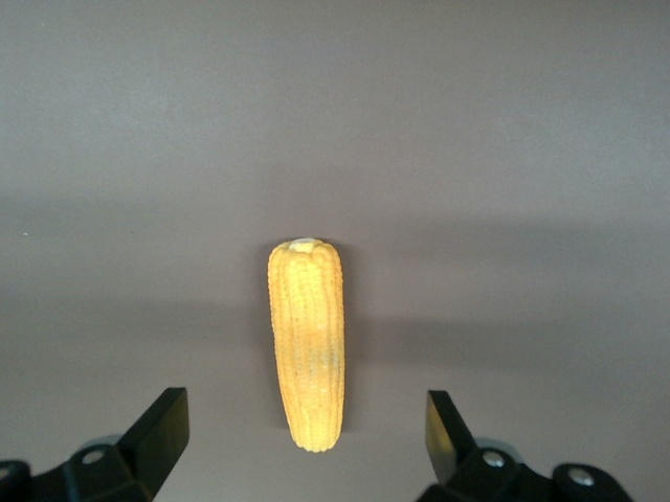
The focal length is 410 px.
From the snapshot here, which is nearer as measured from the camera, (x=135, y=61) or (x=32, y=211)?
(x=135, y=61)

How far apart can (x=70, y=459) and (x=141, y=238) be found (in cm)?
21.7

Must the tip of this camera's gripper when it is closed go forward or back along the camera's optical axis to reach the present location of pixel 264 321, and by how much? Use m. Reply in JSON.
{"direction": "forward", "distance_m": 0.145}

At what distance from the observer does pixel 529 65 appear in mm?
267

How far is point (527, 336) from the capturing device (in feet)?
1.003

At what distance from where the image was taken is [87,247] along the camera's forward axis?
0.300 metres

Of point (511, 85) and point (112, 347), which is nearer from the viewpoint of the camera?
point (511, 85)

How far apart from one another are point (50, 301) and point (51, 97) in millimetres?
151

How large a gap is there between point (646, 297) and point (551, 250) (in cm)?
8.2

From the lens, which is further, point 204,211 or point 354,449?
point 354,449

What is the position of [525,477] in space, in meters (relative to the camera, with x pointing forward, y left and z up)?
(0.102, -0.047, -0.057)

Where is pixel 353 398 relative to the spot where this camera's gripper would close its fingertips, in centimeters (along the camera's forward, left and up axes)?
(15.7, -2.3, -5.6)

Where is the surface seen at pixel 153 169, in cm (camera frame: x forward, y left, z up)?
(28.7, 13.1, 5.9)

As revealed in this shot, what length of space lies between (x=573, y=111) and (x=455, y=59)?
88mm

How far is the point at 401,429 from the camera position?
325mm

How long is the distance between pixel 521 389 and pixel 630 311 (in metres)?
0.099

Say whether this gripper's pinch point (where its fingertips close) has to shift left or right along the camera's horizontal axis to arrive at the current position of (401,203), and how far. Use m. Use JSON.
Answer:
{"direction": "right", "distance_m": 0.056}

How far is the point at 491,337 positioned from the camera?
12.06 inches

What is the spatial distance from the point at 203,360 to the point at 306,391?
9.5 centimetres

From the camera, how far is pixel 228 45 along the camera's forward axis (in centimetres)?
26.9

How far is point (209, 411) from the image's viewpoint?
326 mm

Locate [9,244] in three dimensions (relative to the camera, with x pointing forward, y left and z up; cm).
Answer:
(30.1, 24.6, 0.6)

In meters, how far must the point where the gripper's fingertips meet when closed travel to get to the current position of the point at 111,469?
0.078

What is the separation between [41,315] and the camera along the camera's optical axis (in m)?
0.312

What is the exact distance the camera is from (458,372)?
1.028 ft
